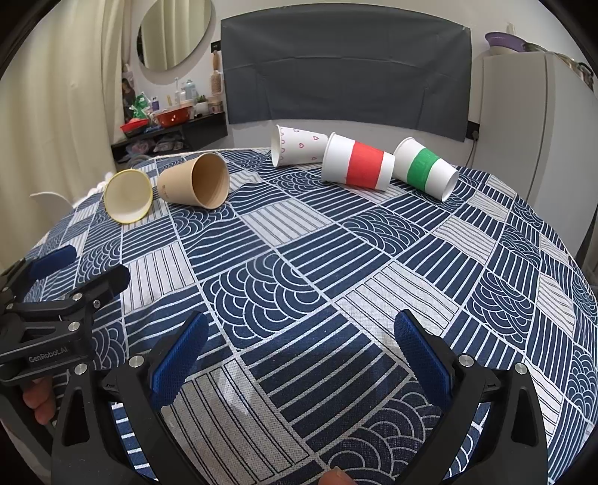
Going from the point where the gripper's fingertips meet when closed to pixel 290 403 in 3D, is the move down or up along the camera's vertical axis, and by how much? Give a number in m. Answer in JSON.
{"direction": "down", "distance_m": 0.047}

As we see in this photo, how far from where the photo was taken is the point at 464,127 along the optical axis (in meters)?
0.733

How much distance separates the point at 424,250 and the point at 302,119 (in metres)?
0.949

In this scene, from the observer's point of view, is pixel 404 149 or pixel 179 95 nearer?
pixel 404 149

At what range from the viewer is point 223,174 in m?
0.280

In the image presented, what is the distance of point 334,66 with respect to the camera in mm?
745

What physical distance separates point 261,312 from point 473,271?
196mm

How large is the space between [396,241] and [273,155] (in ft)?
0.930

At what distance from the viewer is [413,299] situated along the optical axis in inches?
6.14

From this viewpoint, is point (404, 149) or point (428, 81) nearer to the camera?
point (404, 149)

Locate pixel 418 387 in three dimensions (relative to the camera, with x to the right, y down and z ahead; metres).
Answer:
(0.071, 0.081, 0.103)

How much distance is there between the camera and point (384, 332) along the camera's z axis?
136mm

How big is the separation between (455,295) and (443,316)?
0.094ft

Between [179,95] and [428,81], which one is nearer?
[428,81]

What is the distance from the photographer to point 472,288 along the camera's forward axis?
0.157 meters

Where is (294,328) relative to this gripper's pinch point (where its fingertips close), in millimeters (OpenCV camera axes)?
(-3, 15, 13)

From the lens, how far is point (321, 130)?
944 mm

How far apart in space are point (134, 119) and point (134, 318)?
1.307 metres

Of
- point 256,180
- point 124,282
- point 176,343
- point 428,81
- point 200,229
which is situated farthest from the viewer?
point 428,81

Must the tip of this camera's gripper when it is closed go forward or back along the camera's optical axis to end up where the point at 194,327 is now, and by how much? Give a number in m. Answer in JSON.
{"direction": "back", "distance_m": 0.033}

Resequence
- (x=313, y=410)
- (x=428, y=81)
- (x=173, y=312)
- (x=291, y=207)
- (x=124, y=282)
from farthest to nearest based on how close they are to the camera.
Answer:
(x=428, y=81) → (x=291, y=207) → (x=173, y=312) → (x=124, y=282) → (x=313, y=410)

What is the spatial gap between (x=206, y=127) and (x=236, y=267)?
975mm

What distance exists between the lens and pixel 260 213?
0.258 meters

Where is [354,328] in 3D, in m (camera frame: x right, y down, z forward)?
(0.037, 0.052, 0.140)

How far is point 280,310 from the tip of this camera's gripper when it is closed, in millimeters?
29

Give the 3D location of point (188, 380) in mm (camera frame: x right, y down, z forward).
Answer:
(-66, 79, 110)

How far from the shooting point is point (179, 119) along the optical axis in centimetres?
76.3
